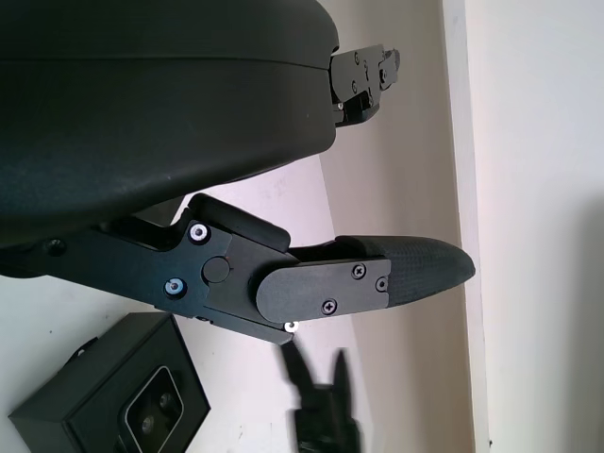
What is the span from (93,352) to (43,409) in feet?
0.127

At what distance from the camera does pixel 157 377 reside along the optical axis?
214mm

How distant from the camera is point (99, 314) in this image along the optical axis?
0.224 m

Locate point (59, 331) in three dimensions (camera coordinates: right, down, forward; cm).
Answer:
(-13.1, 5.9, 20.0)

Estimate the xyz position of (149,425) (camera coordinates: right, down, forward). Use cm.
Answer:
(-8.4, 11.2, 20.3)

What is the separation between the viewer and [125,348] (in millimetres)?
202

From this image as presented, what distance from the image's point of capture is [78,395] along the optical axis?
17.2 centimetres

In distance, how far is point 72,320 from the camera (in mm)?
207

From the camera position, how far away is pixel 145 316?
9.22 inches

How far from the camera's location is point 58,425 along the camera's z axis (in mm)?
159

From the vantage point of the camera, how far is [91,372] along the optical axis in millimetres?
188

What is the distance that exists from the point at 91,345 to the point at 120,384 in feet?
0.134

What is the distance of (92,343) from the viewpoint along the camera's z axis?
216 mm

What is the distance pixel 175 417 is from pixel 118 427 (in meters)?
0.048

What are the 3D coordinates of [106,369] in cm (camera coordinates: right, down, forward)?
(-10.0, 7.5, 18.8)
